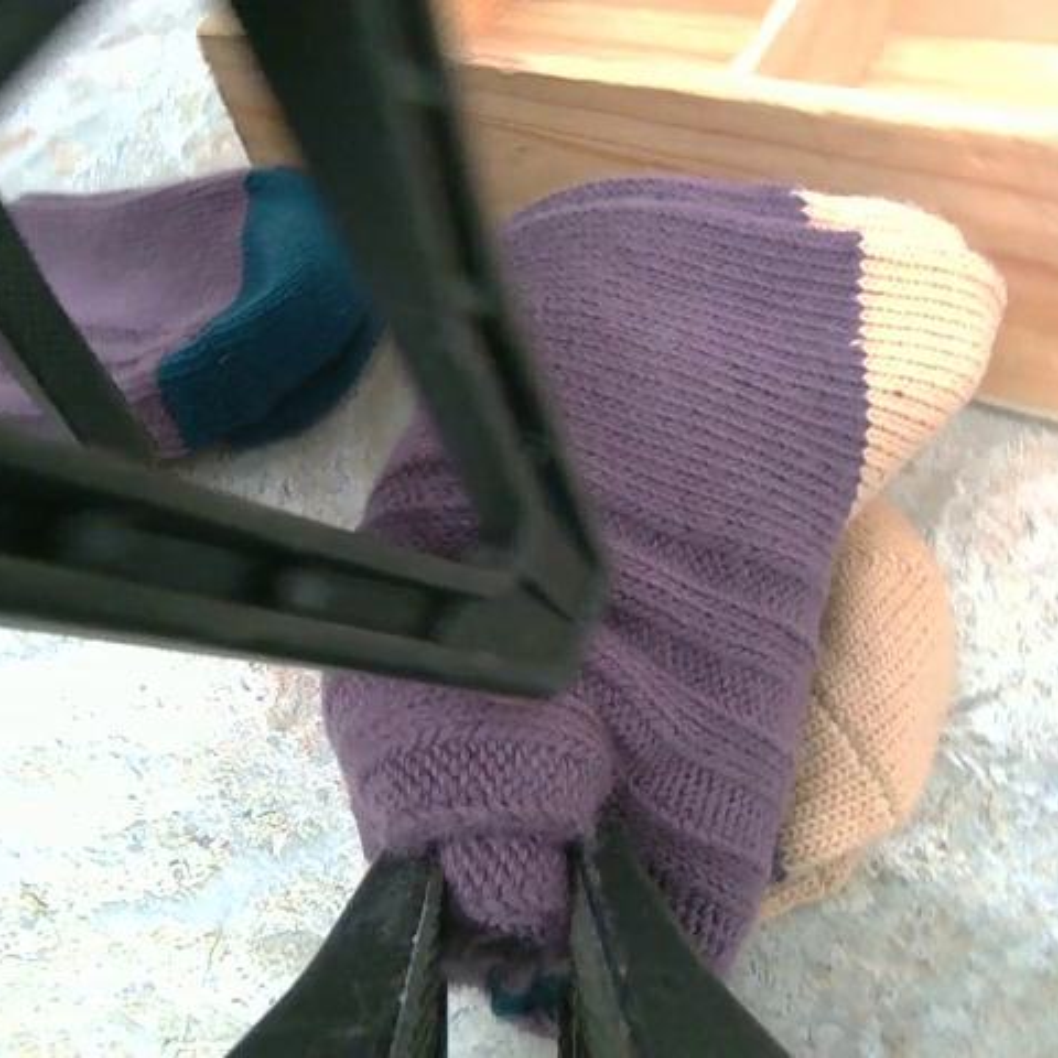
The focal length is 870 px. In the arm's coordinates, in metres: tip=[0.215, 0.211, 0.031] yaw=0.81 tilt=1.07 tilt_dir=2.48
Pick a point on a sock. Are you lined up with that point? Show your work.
Sock: pixel (721, 364)
Spot straight below the gripper: (505, 845)
Error right in the image ≈ 0.029 m
Error up in the image ≈ 0.045 m
Image right, in the arm's axes = (cos(yaw), sin(yaw)) = (cos(0.81), sin(0.81)) = (0.689, 0.724)
Image up, in the arm's axes = (-sin(yaw), cos(yaw)) = (-0.724, 0.689)
Move = error right × image right + error up × image up = 0.029 × (0.689, 0.724) + 0.045 × (-0.724, 0.689) = (-0.013, 0.052) m
New position = tip + move = (0.215, 0.211) + (-0.013, 0.052) = (0.202, 0.263) m
Distance to move = √((-0.013)² + 0.052²) = 0.054 m
Lined up (within 0.02 m)? 0.054 ≥ 0.02, so no
